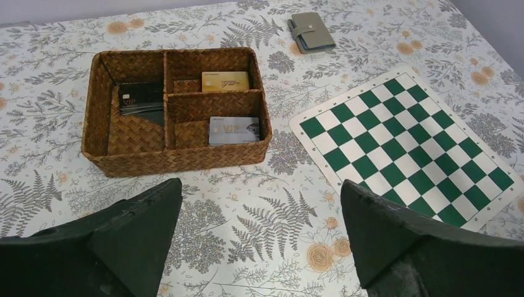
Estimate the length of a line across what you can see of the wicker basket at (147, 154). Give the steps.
Actual span: about 20.3 cm
Edges: (174, 50), (177, 170)
Span in pixels = sqrt((177 - 174)^2 + (170 - 50)^2) = 120 px
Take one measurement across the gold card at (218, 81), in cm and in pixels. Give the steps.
Actual span: about 8.4 cm
Edges: (202, 81), (248, 81)
Span in pixels = 248 - 202 = 46 px
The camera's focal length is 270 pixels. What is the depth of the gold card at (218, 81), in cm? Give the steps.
Distance = focal length * actual span / span in pixels = 270 * 8.4 / 46 = 49.3 cm
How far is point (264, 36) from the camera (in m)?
0.591
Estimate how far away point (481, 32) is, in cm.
69.5
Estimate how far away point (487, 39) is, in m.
0.684
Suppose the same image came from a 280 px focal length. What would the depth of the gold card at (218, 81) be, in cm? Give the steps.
Distance = focal length * actual span / span in pixels = 280 * 8.4 / 46 = 51.1 cm
